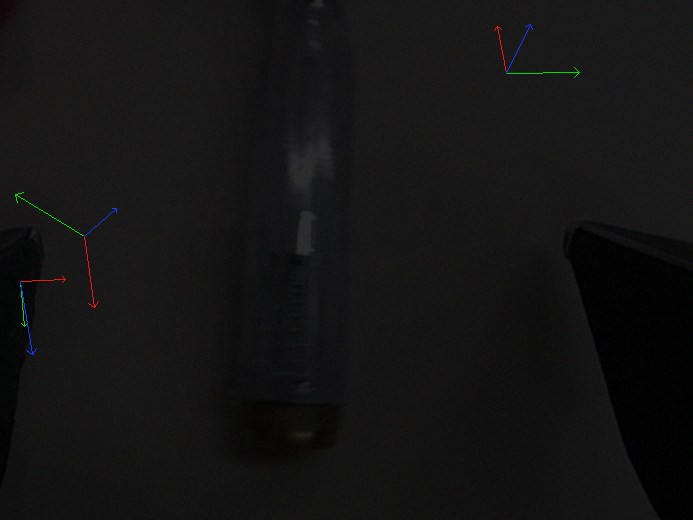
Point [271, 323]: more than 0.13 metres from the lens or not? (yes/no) No.
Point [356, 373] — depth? Approximately 0.100 metres.
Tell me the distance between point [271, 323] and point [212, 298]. Approximately 0.009 metres.
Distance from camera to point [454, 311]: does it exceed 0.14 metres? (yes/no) No.
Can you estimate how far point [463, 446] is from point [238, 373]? Approximately 0.030 metres.
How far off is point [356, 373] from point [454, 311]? Approximately 0.015 metres.
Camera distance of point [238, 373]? Approximately 0.098 metres.
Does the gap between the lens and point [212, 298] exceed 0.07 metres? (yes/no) Yes.
